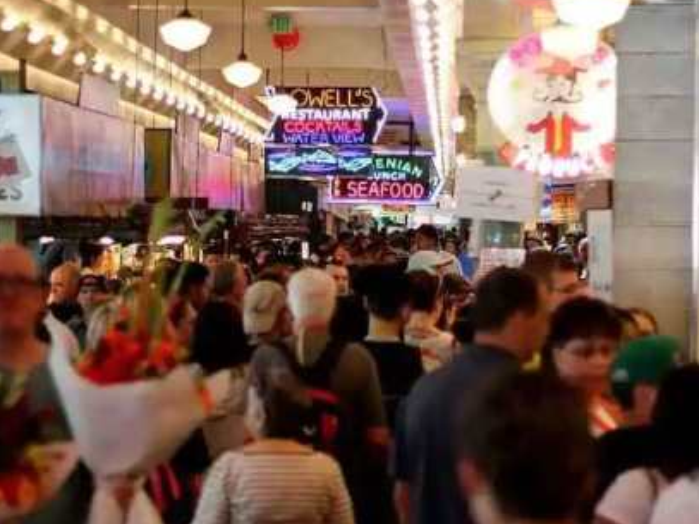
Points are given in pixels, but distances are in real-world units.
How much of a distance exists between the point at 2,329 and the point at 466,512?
1.36 metres

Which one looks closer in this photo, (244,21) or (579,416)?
(579,416)

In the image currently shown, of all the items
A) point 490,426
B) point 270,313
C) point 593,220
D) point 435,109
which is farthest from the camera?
point 435,109

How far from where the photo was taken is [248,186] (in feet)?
73.3

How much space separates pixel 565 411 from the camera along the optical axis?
2459 mm

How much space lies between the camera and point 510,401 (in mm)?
2479

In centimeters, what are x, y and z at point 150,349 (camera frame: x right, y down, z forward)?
(-48, 21, 378)

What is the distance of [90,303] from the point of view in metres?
9.20

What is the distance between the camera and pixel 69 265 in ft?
30.4

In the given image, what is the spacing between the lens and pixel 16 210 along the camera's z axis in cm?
1007

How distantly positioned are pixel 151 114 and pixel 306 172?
270 centimetres

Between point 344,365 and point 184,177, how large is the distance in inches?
391

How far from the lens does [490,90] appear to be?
10.1 meters

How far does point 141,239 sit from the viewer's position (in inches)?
567

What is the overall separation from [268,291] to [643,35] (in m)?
3.26

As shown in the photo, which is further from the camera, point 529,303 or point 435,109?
point 435,109

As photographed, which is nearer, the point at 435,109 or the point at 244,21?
the point at 244,21

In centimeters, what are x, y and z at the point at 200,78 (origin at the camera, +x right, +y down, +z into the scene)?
(-231, -284, 2427)

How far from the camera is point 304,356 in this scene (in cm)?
609

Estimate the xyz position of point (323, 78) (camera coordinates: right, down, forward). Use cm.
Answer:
(-43, -309, 2652)

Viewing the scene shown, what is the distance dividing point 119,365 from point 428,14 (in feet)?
30.6

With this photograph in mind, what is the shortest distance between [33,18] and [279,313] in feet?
30.6

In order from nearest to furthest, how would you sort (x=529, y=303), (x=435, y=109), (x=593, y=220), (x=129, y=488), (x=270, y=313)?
(x=129, y=488) → (x=529, y=303) → (x=270, y=313) → (x=593, y=220) → (x=435, y=109)
